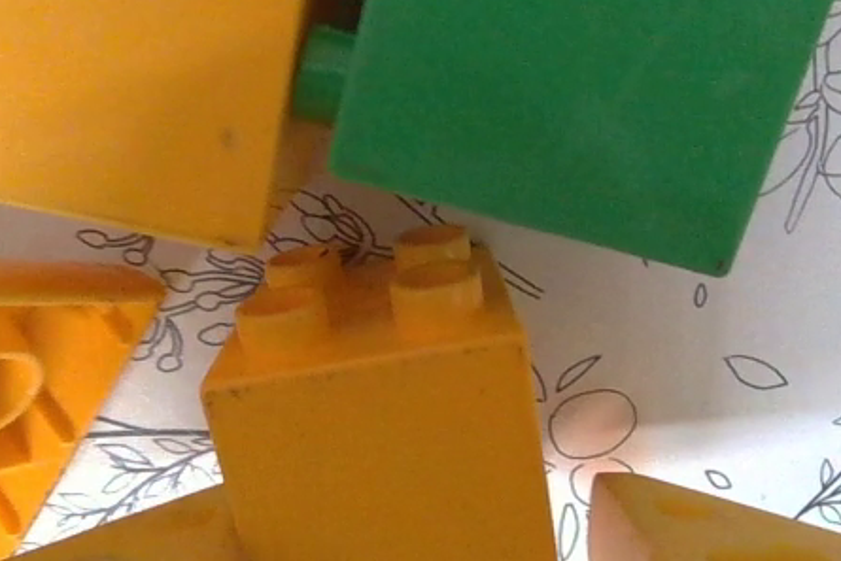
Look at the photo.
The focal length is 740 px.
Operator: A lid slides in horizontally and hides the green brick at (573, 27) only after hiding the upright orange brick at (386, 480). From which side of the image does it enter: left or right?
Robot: left
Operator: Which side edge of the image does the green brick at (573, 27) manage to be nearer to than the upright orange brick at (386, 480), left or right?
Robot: right
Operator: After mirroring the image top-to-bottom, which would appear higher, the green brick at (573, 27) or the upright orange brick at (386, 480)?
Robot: the upright orange brick
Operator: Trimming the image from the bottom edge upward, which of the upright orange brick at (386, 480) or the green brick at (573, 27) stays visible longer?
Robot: the green brick
